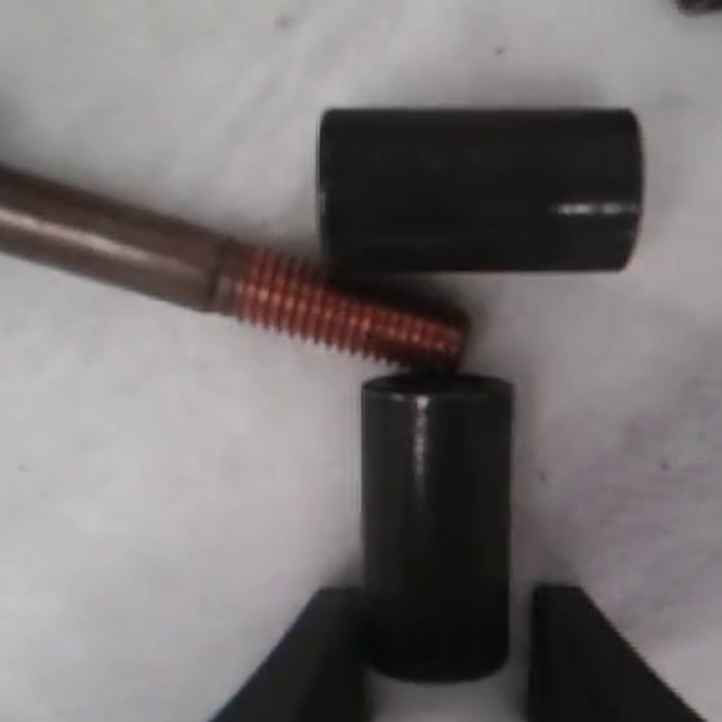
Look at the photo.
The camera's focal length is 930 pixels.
Prompt: width of the sleeve (millimeters)?
Response: About 16 mm across.

Prompt: How long is the sleeve, measured along its longest visible side (millimeters)?
Response: It measures roughly 34 mm.

